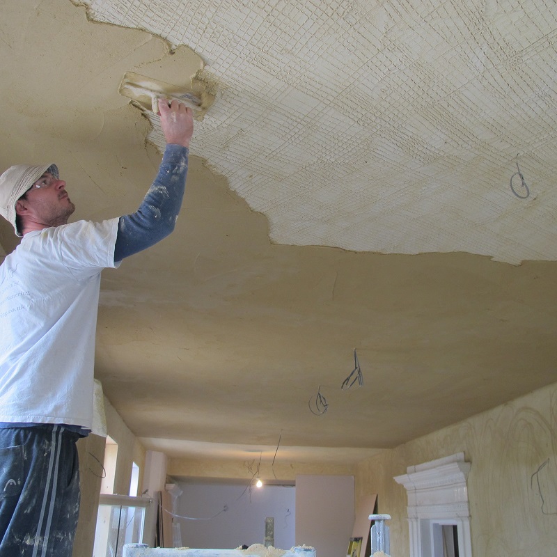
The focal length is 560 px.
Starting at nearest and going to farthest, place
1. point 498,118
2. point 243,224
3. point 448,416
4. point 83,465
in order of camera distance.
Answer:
point 498,118, point 243,224, point 83,465, point 448,416

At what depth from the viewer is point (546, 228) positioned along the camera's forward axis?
7.47 ft

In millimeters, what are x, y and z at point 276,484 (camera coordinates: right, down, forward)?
(-47, 4006, 10859)

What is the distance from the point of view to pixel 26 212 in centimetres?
156

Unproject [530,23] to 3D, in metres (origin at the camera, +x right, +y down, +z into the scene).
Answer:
(0.62, -0.62, 1.36)

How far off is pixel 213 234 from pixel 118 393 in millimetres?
3385

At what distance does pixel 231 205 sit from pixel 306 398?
3446 millimetres

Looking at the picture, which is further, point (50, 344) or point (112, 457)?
point (112, 457)

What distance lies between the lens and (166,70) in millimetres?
1541

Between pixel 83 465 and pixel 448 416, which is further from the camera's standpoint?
pixel 448 416

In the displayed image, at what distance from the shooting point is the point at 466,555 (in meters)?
5.73

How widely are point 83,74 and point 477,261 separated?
187 centimetres

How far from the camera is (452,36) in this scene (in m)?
1.39

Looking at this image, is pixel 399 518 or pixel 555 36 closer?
pixel 555 36

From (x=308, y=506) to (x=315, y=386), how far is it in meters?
5.92

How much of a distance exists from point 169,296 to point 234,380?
1.86 m

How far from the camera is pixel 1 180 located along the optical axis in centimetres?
155

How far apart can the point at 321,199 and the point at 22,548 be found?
1459 mm

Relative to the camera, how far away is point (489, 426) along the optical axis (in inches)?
222

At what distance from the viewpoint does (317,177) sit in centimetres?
198

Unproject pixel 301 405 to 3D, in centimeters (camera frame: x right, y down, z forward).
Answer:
(23, 127, 555)

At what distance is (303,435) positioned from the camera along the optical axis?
7141 mm

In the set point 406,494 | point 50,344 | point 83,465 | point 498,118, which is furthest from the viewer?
point 406,494
